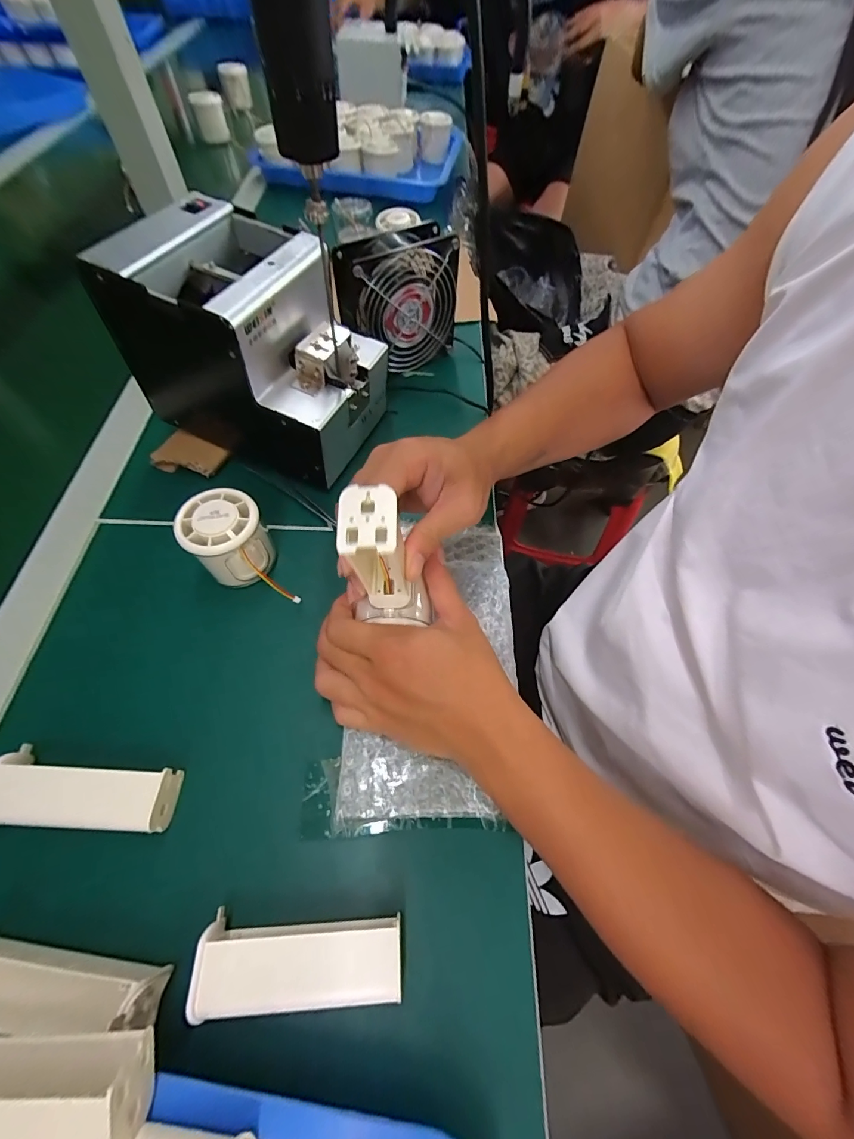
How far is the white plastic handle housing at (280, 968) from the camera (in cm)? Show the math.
Opposite edges: (192, 968), (401, 966)
Actual size ≈ 10.8 cm
Apparent size = √((401 - 192)² + (968 - 966)²) = 209 px
Focal length ≈ 430 px
Depth = focal length × actual size / apparent size = 430 × 10.8 / 209 = 22.2 cm
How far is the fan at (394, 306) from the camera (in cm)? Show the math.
Opposite edges: (395, 231), (394, 374)
Actual size ≈ 14.9 cm
Apparent size = √((395 - 394)² + (374 - 231)²) = 143 px
Depth = focal length × actual size / apparent size = 430 × 14.9 / 143 = 44.8 cm
